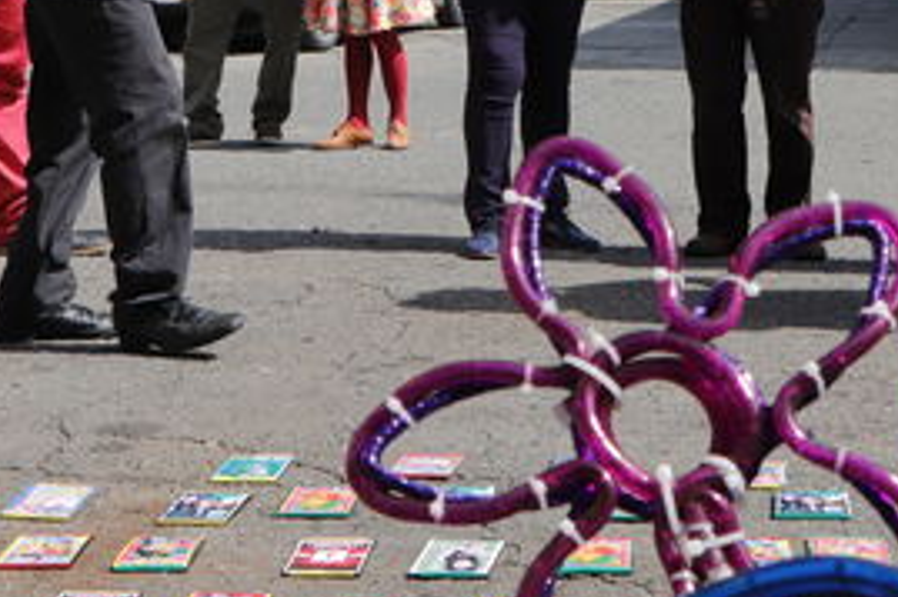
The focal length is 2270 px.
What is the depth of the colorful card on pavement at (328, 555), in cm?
385.0
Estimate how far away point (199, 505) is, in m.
4.164
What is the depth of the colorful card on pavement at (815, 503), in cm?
404.7
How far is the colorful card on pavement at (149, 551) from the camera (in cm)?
390.6
